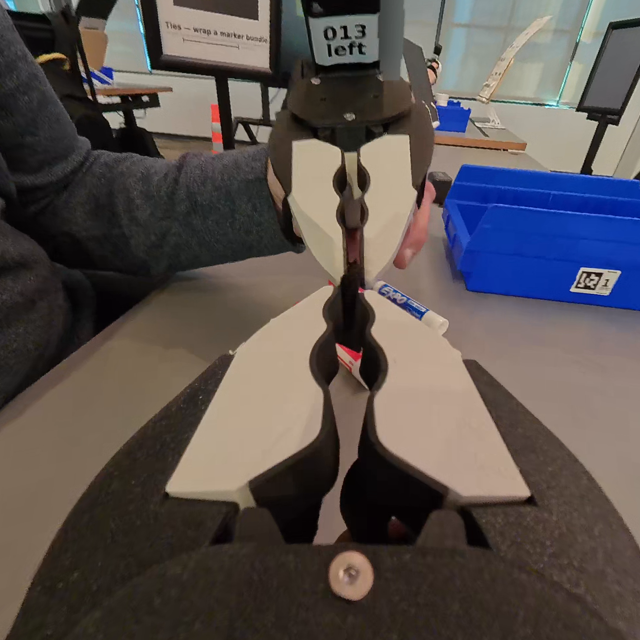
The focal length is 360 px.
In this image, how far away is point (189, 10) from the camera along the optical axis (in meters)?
0.649

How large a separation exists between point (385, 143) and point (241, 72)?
0.687m

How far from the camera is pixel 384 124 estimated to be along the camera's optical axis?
20.6 cm

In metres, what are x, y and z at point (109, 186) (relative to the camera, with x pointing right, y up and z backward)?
(-0.182, 0.117, -0.339)

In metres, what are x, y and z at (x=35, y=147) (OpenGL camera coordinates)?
(-0.221, 0.135, -0.309)

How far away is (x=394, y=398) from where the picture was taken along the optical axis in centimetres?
8.0

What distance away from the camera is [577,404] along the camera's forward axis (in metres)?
0.262

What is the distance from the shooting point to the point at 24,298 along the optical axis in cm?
26.6

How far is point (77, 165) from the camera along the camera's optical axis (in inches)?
13.51

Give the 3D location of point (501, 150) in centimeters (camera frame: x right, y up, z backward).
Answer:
(86.3, 79.4, -165.2)

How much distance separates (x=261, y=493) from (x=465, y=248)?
0.368 meters

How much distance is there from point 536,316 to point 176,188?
0.372m

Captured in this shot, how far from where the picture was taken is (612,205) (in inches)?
19.44

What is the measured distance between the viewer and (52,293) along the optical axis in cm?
31.0

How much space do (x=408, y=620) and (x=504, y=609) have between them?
0.012m

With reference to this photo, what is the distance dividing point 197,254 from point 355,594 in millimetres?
341

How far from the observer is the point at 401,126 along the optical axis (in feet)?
0.659
